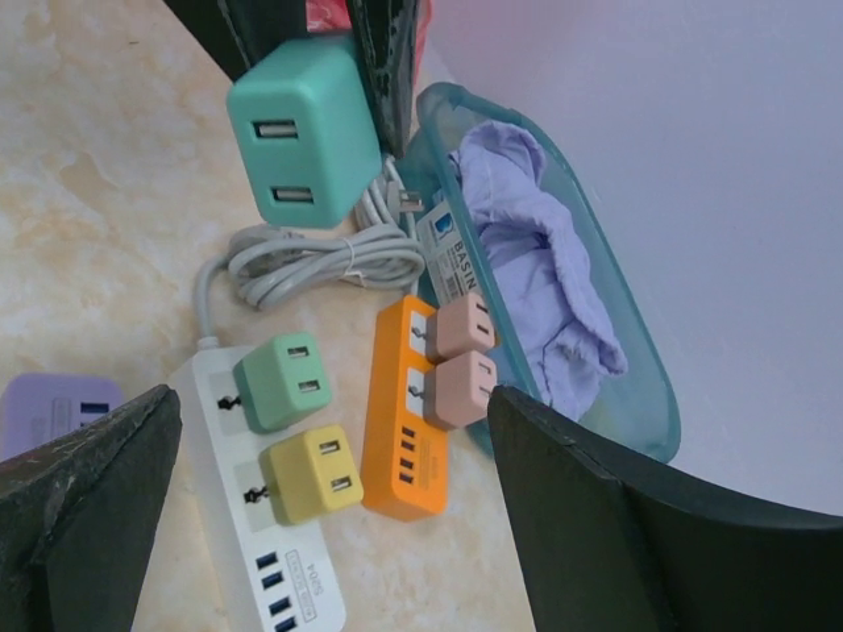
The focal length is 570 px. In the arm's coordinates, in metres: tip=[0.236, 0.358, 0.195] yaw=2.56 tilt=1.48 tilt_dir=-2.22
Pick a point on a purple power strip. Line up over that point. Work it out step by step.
Purple power strip: pixel (52, 402)
Spot straight below the gripper: (106, 530)
Gap right in the image ~ -0.044 m
Gap up in the image ~ 0.041 m
Image right, in the arm's axes = (cos(yaw), sin(yaw)) = (cos(2.56), sin(2.56)) = (-0.836, 0.549)
Image up, in the arm's axes = (-sin(yaw), cos(yaw)) = (-0.549, -0.836)
Move = gap right * image right + gap up * image up = -0.044 * (-0.836, 0.549) + 0.041 * (-0.549, -0.836) = (0.014, -0.058) m
Target = tip + move = (0.236, 0.358) + (0.014, -0.058) = (0.250, 0.300) m
Distance to move = sqrt(0.014**2 + (-0.058)**2) = 0.060 m
Lined up already (within 0.02 m)? 0.060 >= 0.02, so no
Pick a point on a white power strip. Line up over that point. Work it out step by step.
White power strip: pixel (269, 556)
Spot straight below the gripper: (106, 530)
Gap right in the image ~ 0.071 m
Gap up in the image ~ -0.007 m
Image right, in the arm's axes = (cos(yaw), sin(yaw)) = (cos(2.56), sin(2.56)) = (-0.836, 0.549)
Image up, in the arm's axes = (-sin(yaw), cos(yaw)) = (-0.549, -0.836)
Move = gap right * image right + gap up * image up = 0.071 * (-0.836, 0.549) + (-0.007) * (-0.549, -0.836) = (-0.056, 0.045) m
Target = tip + move = (0.236, 0.358) + (-0.056, 0.045) = (0.180, 0.403) m
Distance to move = sqrt((-0.056)**2 + 0.045**2) = 0.072 m
Lined up already (within 0.02 m)? 0.072 >= 0.02, so no
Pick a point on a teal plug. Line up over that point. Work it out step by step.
Teal plug: pixel (297, 102)
Spot straight below the gripper: (106, 530)
Gap right in the image ~ -0.042 m (as if seen from straight overhead; perspective puts the point's pixel right of the landing spot)
Gap up in the image ~ 0.047 m
Image right, in the arm's axes = (cos(yaw), sin(yaw)) = (cos(2.56), sin(2.56)) = (-0.836, 0.549)
Image up, in the arm's axes = (-sin(yaw), cos(yaw)) = (-0.549, -0.836)
Move = gap right * image right + gap up * image up = -0.042 * (-0.836, 0.549) + 0.047 * (-0.549, -0.836) = (0.009, -0.062) m
Target = tip + move = (0.236, 0.358) + (0.009, -0.062) = (0.245, 0.296) m
Distance to move = sqrt(0.009**2 + (-0.062)**2) = 0.063 m
Lined up already (within 0.02 m)? 0.063 >= 0.02, so no
